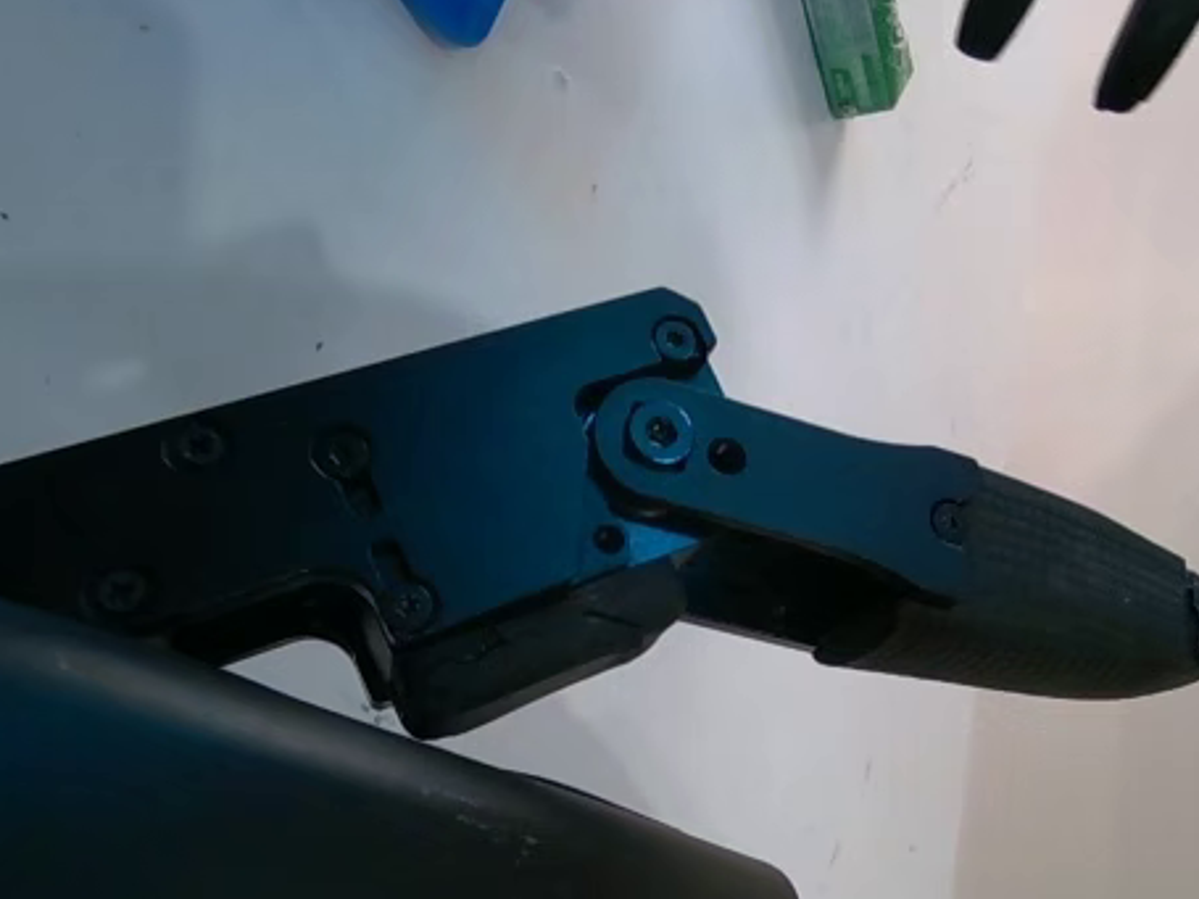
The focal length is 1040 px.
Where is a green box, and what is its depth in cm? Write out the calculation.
Location: (863, 59)
Edge pixels: (816, 48), (901, 29)
Size in the image = √((901 − 816)² + (48 − 29)²) = 87 px
Real size ≈ 3.1 cm
Distance = focal length × real size / size in the image = 1040 × 3.1 / 87 = 37.1 cm
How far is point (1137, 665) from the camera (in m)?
0.099
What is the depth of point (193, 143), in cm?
16.3
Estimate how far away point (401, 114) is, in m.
0.202
